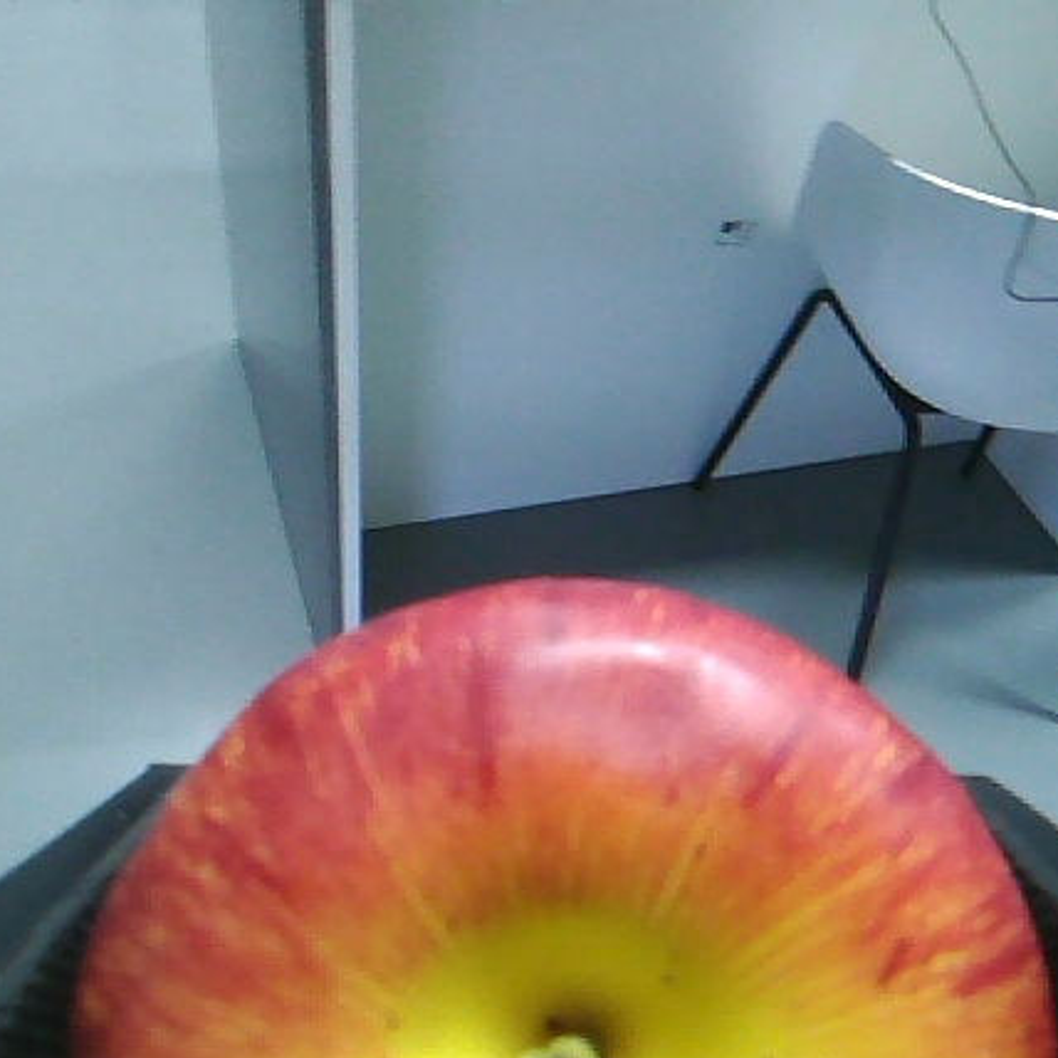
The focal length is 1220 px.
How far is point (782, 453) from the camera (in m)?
1.96
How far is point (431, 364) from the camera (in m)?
1.59
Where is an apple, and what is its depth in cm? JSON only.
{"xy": [562, 883], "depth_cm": 8.9}
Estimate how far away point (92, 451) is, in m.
1.80
